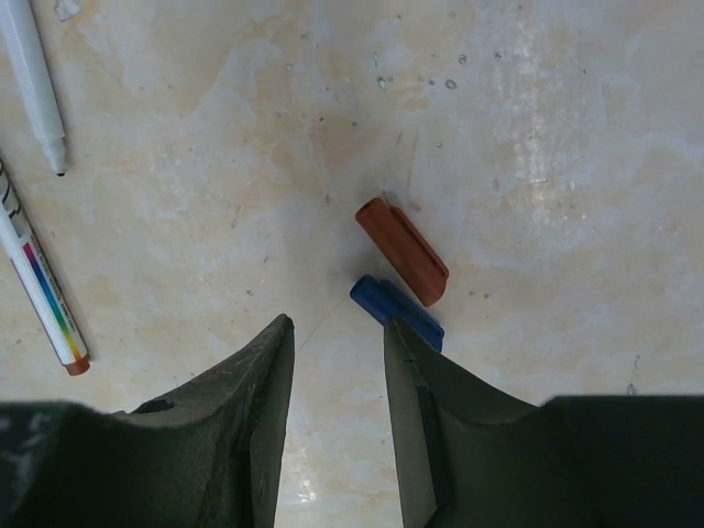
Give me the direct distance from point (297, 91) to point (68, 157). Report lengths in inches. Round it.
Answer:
Best guess: 3 inches.
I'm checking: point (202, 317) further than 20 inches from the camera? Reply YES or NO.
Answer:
NO
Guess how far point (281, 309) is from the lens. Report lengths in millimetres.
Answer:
I'd estimate 174 millimetres.
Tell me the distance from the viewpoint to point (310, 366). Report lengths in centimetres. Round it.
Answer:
I'd estimate 18 centimetres.
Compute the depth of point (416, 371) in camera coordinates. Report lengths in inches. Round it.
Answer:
About 4 inches.
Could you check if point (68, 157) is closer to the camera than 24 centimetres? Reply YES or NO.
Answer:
YES
